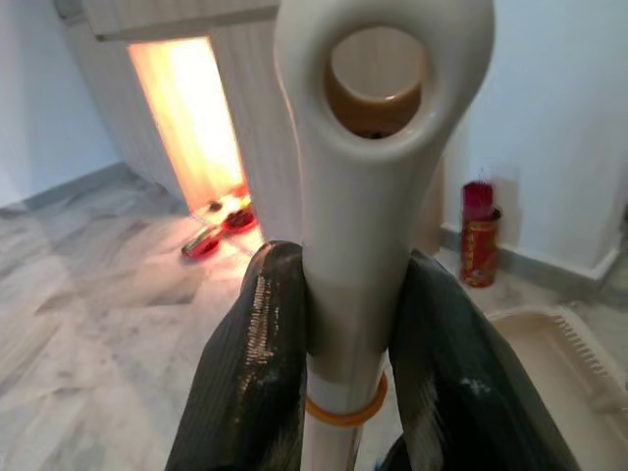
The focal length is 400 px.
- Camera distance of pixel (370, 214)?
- 6.5 centimetres
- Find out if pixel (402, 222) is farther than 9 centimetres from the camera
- no
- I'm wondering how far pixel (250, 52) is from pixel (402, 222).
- 91.6 centimetres
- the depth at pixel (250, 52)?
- 87.6 centimetres
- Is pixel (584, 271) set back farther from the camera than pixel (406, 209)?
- yes
